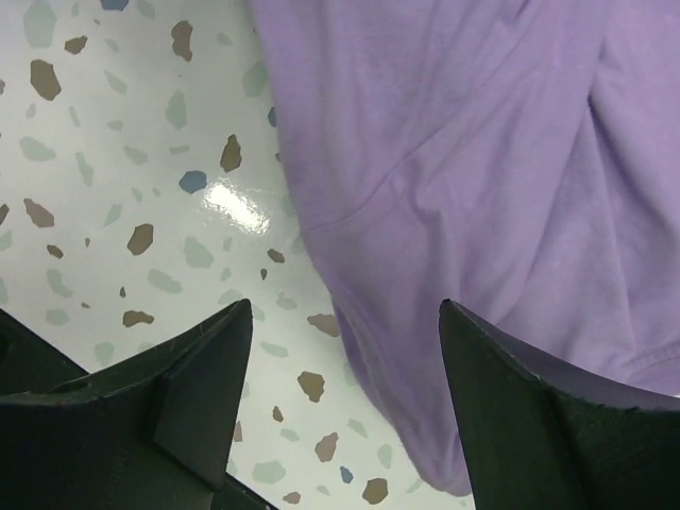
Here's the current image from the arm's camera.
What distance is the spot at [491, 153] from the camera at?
7.4 inches.
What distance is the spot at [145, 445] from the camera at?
2.8 inches.
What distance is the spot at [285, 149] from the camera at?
7.9 inches.
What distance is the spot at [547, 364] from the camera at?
3.5 inches.
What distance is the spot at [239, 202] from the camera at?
8.9 inches.
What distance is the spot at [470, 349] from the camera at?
4.4 inches.
